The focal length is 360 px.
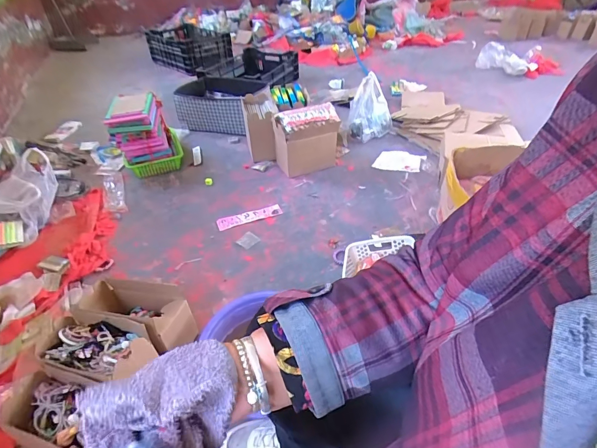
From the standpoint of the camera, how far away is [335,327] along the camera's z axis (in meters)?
0.307

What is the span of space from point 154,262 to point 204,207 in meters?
0.312

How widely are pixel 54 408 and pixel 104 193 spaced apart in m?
1.029

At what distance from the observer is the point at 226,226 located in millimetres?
1283

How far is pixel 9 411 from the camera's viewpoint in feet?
2.023

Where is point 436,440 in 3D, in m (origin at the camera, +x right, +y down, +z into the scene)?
(0.089, 0.139, 0.229)

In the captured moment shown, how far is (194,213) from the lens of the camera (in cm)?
134.3

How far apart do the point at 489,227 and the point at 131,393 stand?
0.892 ft

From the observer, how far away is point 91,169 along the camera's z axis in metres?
1.685

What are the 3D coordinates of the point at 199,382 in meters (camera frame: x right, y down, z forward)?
(-0.074, 0.118, 0.266)

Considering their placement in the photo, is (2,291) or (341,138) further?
(341,138)

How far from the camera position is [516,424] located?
180 mm

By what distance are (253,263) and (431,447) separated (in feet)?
3.015

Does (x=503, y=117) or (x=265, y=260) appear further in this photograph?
(x=503, y=117)

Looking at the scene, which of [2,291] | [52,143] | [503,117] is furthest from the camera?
[52,143]

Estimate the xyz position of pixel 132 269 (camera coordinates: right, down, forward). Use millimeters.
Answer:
(-523, 145, 1122)

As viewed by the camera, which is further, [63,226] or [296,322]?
[63,226]

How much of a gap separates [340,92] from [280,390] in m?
2.291

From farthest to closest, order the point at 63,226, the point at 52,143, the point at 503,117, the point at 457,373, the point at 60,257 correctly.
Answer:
1. the point at 52,143
2. the point at 503,117
3. the point at 63,226
4. the point at 60,257
5. the point at 457,373

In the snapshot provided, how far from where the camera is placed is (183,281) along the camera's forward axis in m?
1.066

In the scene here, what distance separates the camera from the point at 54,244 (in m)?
1.246

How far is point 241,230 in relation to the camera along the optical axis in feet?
4.122

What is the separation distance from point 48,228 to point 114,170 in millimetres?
444
